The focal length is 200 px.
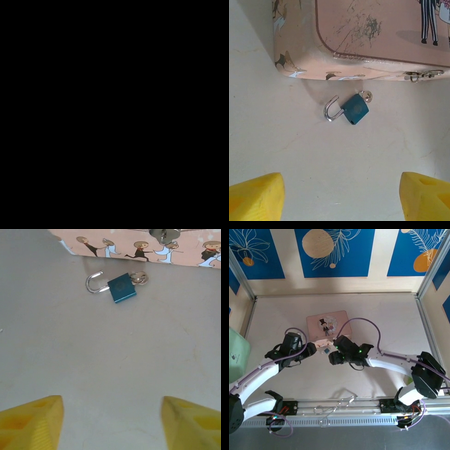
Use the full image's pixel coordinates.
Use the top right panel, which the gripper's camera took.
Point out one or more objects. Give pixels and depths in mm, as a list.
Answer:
- pink tin (379, 19): 135 mm
- padlock (355, 108): 216 mm

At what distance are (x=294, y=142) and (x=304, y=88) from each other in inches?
2.07

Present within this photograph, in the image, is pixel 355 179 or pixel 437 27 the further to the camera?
pixel 355 179

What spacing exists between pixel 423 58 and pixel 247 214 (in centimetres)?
15.4

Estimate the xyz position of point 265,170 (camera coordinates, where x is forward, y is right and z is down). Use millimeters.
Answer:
(177, -65, 52)

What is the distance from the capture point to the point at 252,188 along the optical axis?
7.6 cm

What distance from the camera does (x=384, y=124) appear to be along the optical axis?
0.253 metres

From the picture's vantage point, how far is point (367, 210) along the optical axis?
0.780 feet

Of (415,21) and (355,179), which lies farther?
(355,179)

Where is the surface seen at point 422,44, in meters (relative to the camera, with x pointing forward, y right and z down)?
(0.159, 0.066, -0.052)

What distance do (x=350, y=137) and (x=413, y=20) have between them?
129 millimetres

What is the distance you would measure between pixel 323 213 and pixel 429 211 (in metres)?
0.166

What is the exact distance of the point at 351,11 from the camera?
123 mm

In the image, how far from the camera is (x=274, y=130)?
181mm

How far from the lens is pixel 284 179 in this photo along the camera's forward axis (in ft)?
0.609

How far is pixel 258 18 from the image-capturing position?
0.570 feet

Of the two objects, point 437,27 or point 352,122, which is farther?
point 352,122

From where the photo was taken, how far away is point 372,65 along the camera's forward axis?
0.143m
